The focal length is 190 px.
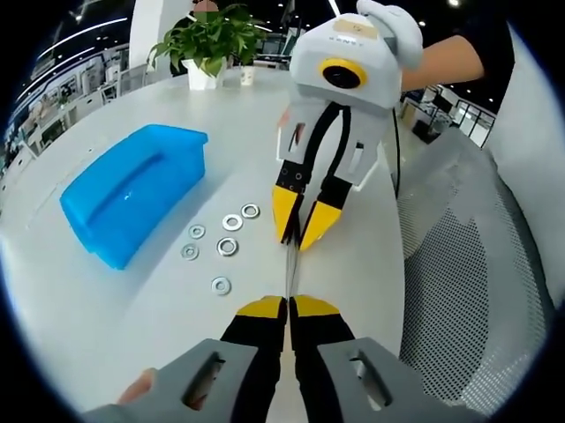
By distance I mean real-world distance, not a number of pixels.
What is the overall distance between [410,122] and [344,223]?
5.57m

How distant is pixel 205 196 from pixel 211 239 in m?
0.06

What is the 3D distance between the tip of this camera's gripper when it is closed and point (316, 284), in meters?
0.04

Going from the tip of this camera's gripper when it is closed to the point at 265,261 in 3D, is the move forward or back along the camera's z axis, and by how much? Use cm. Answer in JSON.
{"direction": "forward", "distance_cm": 3.7}

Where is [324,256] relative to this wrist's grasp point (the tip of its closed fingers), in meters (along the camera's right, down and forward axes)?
(0.032, -0.017, 0.049)

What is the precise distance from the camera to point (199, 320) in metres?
0.11

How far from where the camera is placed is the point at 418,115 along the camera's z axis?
3635 mm

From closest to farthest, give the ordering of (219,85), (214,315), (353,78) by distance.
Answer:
1. (353,78)
2. (214,315)
3. (219,85)

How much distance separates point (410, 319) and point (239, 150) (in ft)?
1.02

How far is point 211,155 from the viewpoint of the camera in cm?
24.1

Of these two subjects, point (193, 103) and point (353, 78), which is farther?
point (193, 103)

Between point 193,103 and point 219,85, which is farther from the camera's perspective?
point 219,85

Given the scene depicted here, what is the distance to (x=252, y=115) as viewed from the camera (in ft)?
1.20

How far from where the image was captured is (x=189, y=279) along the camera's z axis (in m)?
0.13

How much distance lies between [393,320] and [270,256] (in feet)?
0.43

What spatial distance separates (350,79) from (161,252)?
0.632 ft

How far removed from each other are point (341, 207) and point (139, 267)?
180mm

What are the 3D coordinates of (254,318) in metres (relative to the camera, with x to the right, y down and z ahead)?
(-0.015, 0.051, 0.078)

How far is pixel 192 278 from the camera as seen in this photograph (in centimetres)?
12.9

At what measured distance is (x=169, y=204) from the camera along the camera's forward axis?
0.532ft

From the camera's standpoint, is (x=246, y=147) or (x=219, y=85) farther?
(x=219, y=85)

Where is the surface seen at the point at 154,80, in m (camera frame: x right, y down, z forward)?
(-1.940, -1.947, 1.702)

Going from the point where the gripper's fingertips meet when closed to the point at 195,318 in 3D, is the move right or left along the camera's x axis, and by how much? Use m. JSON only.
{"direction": "left", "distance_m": 0.070}

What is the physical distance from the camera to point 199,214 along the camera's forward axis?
0.17 metres

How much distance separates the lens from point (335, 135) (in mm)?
361

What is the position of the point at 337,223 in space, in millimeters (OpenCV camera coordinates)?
(55, 12, 195)

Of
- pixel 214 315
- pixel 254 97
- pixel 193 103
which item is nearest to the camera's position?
pixel 214 315
